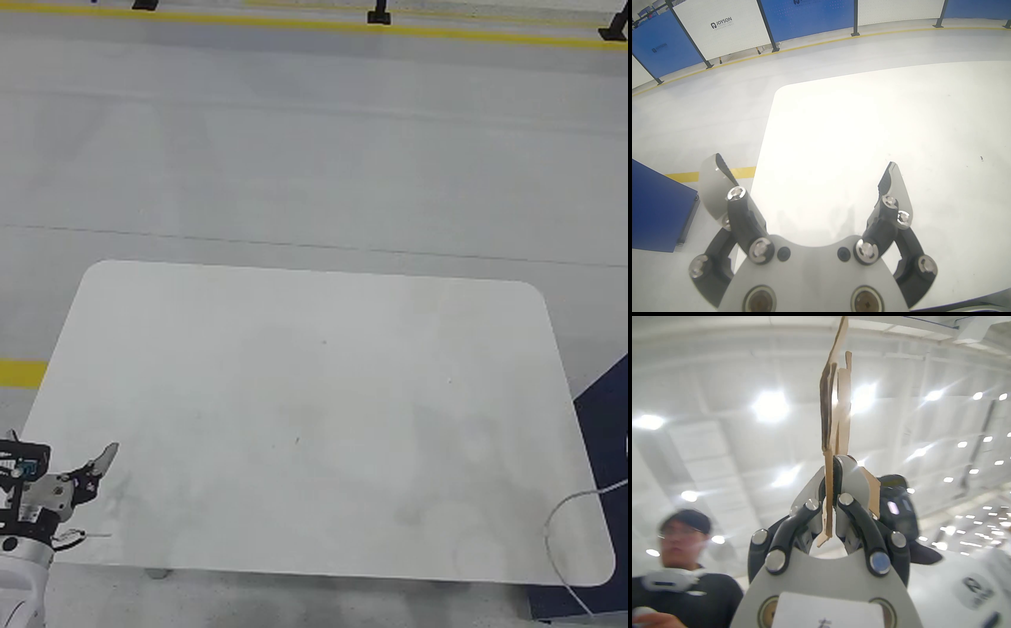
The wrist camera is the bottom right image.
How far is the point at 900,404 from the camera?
15.740 feet

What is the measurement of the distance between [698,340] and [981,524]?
10550 mm

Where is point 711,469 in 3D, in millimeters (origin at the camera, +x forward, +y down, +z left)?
(4285, 108, 3741)

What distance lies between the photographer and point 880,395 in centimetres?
466.3

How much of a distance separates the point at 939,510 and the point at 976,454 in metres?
2.796

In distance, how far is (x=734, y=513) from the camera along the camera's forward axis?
16.105 ft

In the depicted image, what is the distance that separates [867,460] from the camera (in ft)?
17.320

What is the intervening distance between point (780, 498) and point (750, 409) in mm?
3166

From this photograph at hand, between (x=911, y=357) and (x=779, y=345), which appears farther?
(x=911, y=357)

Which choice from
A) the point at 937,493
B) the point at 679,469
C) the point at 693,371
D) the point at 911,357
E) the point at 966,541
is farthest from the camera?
the point at 937,493

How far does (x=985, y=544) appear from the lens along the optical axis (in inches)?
171.02

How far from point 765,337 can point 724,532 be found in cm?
657.7

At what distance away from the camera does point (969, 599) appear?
0.804ft

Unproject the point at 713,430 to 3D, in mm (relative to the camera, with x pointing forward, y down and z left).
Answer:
(3959, -1070, 3406)

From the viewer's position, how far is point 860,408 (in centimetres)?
467.1

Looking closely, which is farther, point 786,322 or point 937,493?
point 937,493

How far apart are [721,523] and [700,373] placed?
4858 mm

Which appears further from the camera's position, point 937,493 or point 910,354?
point 937,493

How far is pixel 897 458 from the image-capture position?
17.803 ft

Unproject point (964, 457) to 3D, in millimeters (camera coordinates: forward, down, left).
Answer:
(5628, -346, -5526)

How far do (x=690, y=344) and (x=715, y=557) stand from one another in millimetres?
6795

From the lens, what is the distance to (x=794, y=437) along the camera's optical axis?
4.600m

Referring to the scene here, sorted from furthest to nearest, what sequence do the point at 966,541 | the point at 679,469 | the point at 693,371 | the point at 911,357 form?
the point at 966,541
the point at 911,357
the point at 679,469
the point at 693,371
